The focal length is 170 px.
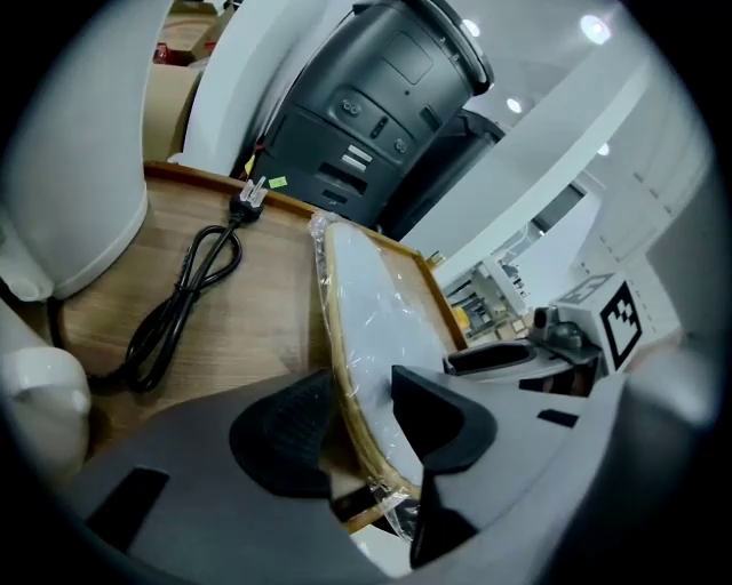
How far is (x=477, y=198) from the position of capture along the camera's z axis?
0.519 meters

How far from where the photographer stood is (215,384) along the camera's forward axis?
0.074 m

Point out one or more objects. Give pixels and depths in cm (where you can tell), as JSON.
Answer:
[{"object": "dark machine", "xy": [378, 102]}, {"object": "tray", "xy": [264, 309], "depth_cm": 12.0}, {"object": "black cable", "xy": [183, 303]}]

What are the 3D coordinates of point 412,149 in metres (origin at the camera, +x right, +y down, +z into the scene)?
(0.186, -0.541, 0.546)

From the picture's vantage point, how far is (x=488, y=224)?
19.14 inches

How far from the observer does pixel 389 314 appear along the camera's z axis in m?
0.141

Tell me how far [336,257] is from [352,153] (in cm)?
56.8

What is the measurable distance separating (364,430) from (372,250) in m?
0.158

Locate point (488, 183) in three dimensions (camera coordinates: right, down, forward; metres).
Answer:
(0.449, -0.380, 0.483)

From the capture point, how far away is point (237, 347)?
94 mm

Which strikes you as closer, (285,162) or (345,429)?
(345,429)

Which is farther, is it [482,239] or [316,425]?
[482,239]

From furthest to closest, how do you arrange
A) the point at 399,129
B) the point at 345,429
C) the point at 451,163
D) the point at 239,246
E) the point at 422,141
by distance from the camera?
the point at 451,163 → the point at 422,141 → the point at 399,129 → the point at 239,246 → the point at 345,429

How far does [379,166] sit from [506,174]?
0.466 m

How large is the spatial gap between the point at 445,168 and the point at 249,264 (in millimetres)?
1040

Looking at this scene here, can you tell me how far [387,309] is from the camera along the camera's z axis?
0.469 ft

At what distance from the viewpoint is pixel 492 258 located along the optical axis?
65.3 centimetres

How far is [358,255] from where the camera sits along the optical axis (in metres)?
0.160
